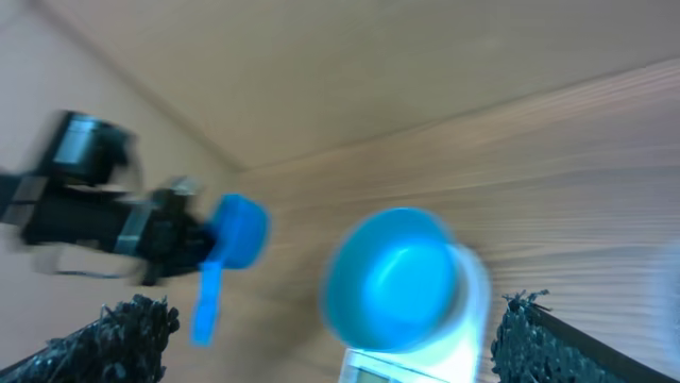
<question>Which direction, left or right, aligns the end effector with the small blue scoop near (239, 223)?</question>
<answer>From what I can see, left.</answer>
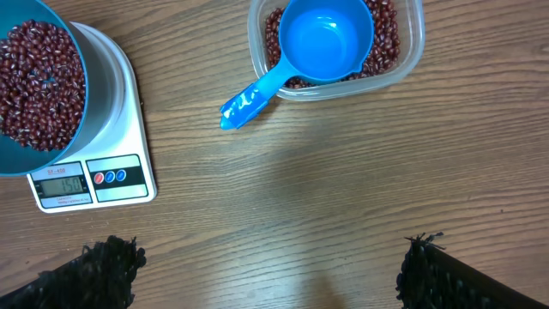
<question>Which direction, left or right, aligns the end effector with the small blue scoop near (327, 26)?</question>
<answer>From what I can see, right.</answer>
